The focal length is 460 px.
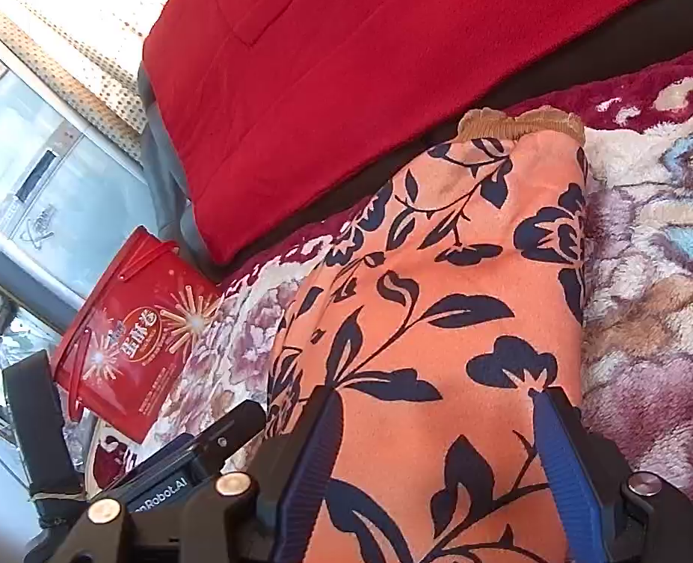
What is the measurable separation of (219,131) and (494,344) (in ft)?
2.204

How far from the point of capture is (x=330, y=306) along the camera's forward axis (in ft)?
0.781

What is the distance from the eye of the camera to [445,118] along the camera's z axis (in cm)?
42.5

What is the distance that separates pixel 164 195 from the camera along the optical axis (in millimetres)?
1190

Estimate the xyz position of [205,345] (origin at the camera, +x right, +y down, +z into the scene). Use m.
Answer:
(-0.208, 0.092, 0.647)

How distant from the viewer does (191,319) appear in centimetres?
73.6

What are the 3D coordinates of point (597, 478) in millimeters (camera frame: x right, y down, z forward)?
(46, 39, 72)

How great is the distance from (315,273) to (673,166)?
223 mm

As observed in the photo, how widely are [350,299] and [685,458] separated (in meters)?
0.161

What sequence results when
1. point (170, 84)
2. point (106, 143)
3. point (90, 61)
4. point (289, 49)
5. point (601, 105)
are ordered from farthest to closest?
point (106, 143)
point (90, 61)
point (170, 84)
point (289, 49)
point (601, 105)

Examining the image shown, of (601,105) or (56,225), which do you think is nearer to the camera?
(601,105)

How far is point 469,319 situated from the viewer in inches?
6.68

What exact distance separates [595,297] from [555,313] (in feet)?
0.136

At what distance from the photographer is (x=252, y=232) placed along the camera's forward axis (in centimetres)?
72.7

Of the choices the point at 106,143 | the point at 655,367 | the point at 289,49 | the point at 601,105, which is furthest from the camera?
the point at 106,143

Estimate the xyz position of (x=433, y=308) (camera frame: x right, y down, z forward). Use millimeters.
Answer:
(35, 11, 181)

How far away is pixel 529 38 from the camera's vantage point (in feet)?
1.069

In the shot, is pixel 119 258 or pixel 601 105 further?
pixel 119 258

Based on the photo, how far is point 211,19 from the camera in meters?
0.634

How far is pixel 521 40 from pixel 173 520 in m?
0.401

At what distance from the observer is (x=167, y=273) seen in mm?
731

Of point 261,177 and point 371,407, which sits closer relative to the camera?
point 371,407

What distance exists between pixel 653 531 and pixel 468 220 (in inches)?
6.71
